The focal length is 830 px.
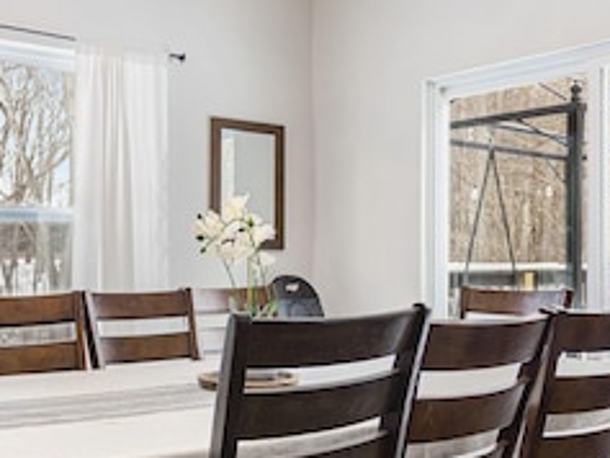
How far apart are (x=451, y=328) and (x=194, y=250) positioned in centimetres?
285

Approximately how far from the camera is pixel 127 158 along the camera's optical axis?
401cm

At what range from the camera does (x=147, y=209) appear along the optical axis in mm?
4058

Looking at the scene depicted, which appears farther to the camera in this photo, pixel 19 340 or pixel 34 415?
pixel 19 340

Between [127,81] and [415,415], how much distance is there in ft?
9.28

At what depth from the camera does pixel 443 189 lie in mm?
4522

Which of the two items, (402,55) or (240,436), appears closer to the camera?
(240,436)

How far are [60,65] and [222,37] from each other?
0.98 m

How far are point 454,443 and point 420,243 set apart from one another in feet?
8.50

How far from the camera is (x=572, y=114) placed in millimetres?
3968

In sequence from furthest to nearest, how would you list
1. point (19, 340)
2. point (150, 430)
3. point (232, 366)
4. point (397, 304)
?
point (397, 304), point (19, 340), point (150, 430), point (232, 366)

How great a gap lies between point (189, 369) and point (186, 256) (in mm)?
1846

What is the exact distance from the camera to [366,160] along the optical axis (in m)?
4.72

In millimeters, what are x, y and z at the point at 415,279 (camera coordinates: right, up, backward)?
(569, -268, -4448)

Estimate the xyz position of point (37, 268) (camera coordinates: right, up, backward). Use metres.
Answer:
(-1.27, -0.19, -3.83)

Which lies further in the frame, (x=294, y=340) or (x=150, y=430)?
(x=150, y=430)

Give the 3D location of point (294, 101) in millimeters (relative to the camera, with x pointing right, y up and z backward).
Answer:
(-75, 747, -4938)

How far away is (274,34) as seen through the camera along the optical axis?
4833 mm

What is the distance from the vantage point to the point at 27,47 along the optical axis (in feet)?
12.5

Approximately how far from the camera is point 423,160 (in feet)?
14.6

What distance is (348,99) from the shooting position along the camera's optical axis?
4.83 meters

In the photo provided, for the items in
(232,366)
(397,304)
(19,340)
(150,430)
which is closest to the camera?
(232,366)

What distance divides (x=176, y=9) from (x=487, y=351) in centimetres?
319
